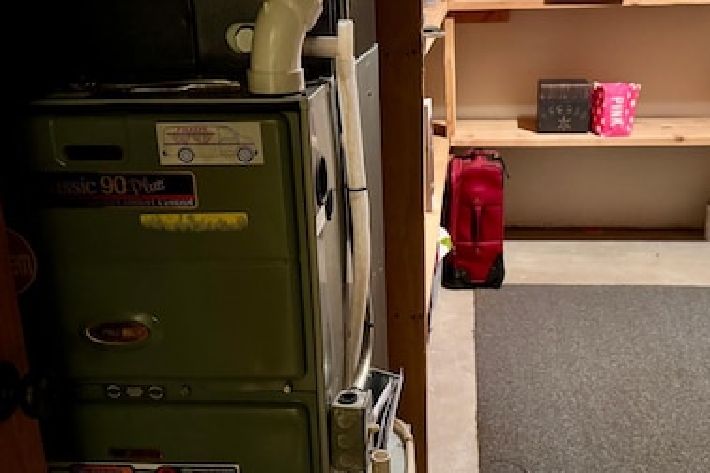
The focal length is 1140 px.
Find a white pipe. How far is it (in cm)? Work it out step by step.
Pixel: (354, 196)
Edge pixels: (342, 19), (361, 383)
Size in pixels = √((361 - 342)² + (383 - 19)²) = 364 px
True size ≈ 63.9 cm
Depth = focal length × true size / size in pixels = 1140 × 63.9 / 364 = 200.1 cm
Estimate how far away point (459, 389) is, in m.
3.357
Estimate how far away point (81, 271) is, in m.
1.880
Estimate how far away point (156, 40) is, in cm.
189.6
